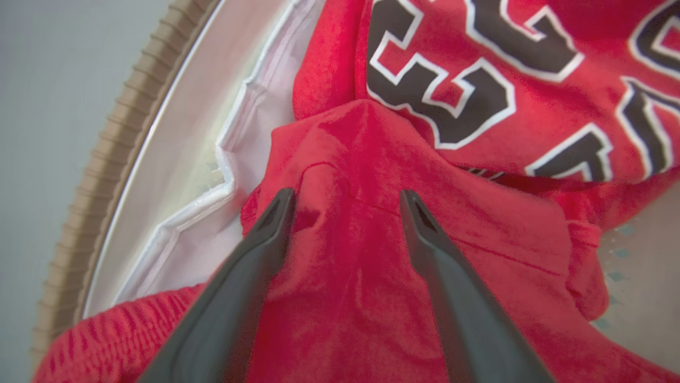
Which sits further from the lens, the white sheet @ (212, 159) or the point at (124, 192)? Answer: The white sheet @ (212, 159)
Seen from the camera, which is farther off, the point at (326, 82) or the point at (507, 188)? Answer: The point at (326, 82)
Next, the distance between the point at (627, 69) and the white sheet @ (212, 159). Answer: 0.173m
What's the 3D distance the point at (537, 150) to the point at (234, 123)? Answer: 0.132m
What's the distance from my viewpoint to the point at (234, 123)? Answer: 0.128m
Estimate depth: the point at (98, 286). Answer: 0.089m
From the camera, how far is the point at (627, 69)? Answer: 0.090m
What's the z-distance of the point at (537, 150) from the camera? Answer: 0.096m
